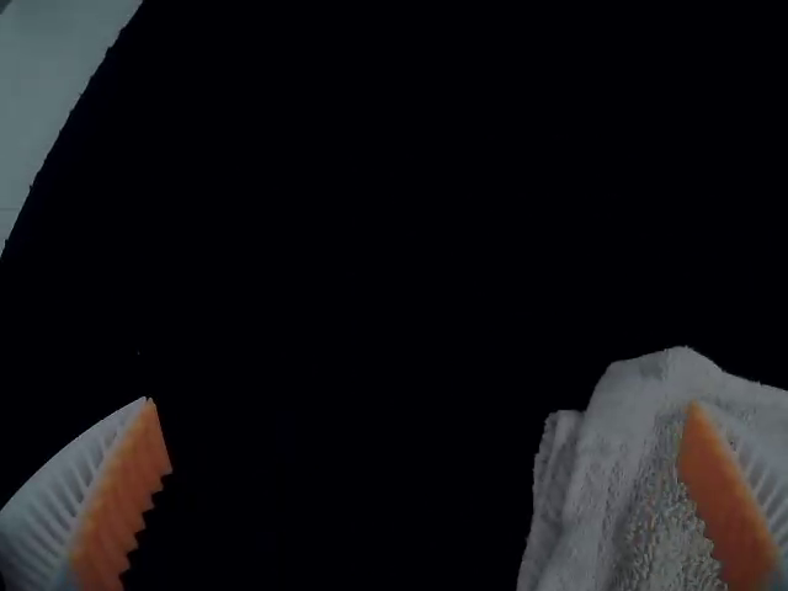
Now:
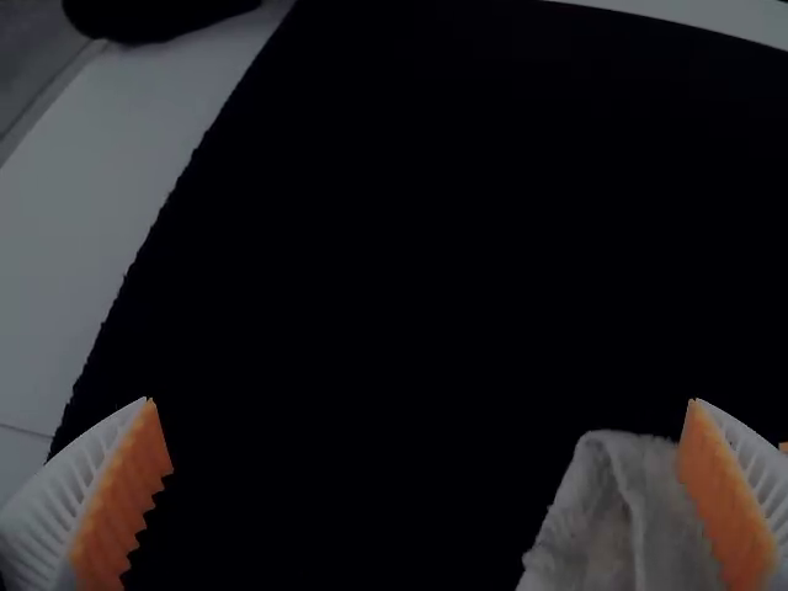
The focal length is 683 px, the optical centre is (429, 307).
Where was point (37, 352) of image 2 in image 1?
out of view
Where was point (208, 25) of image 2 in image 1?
out of view
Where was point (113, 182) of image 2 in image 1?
[28, 98]
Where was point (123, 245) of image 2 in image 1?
[34, 157]
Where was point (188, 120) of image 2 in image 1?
[107, 24]
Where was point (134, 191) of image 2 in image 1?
[48, 102]
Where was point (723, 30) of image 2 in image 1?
out of view
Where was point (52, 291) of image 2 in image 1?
out of view
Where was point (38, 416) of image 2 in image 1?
out of view
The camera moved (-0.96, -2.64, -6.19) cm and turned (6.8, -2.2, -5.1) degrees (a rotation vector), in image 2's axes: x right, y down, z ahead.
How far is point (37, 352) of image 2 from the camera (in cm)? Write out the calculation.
In image 1: out of view, so can't triangulate
Estimated depth ~ 33.0 cm
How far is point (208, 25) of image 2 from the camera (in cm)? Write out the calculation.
In image 1: out of view, so can't triangulate
Estimated depth ~ 61.4 cm
